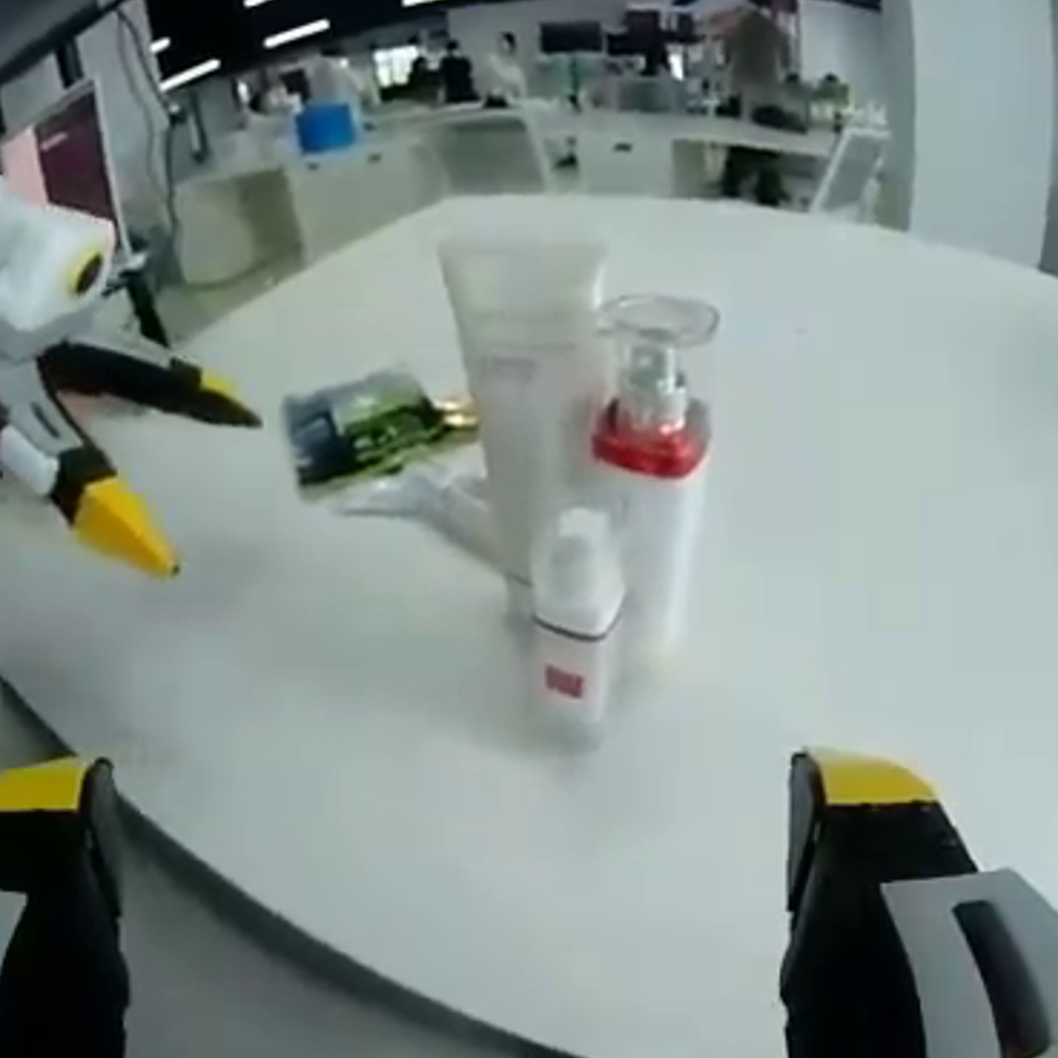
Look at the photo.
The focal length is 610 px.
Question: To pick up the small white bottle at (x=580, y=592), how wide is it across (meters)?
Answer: 0.028 meters.

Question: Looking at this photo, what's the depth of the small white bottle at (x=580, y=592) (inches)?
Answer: 7.4 inches.

